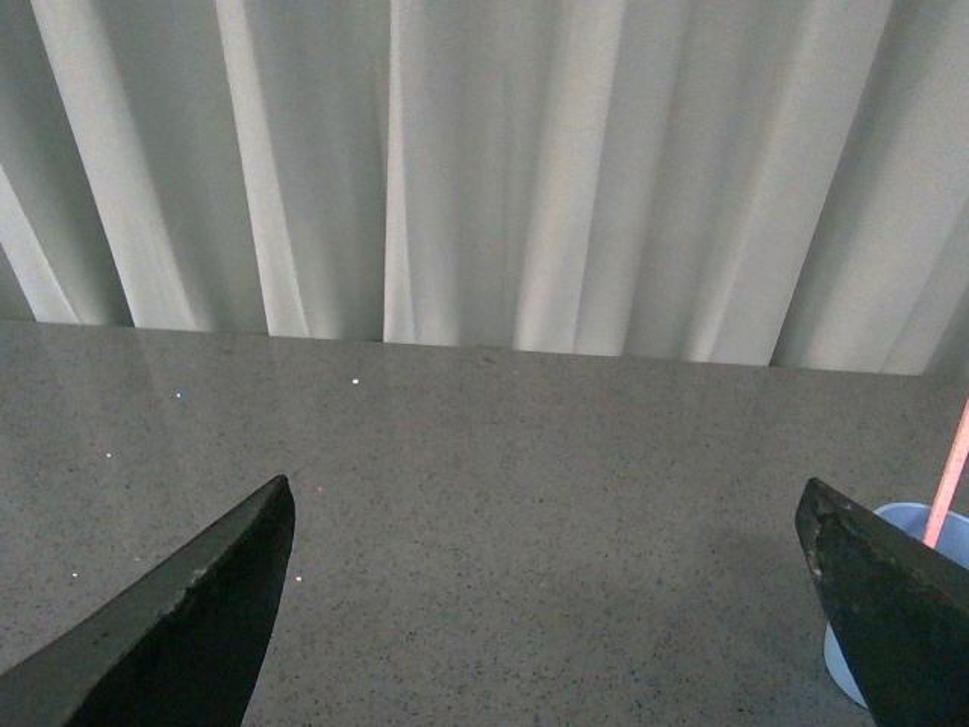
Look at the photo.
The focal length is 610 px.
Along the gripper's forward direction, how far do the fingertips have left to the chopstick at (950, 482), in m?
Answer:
The chopstick at (950, 482): 0.153 m.
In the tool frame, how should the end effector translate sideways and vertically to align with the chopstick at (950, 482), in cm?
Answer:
Go 22.3 cm right and 12.7 cm down.
